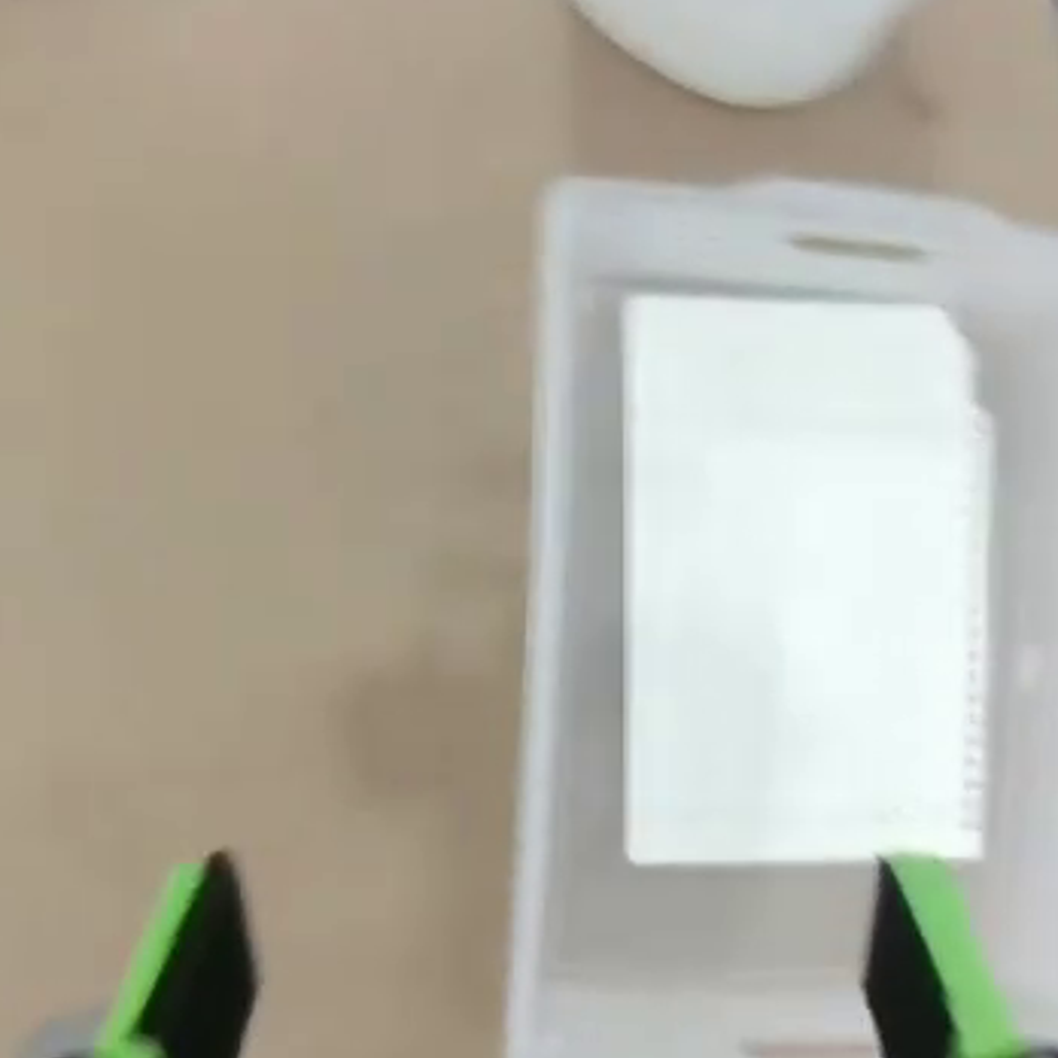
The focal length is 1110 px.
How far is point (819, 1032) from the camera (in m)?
0.373
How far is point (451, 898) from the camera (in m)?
0.399
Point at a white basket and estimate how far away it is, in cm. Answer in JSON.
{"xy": [673, 986], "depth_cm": 40.1}
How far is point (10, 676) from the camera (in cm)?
38.5
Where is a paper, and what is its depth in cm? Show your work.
Pixel: (807, 439)
Opposite edges: (808, 305), (808, 861)
Size in pixels = 861 - 305 = 556 px
Real size ≈ 21.1 cm
Distance = focal length · real size / size in pixels = 1110 · 21.1 / 556 = 42.1 cm
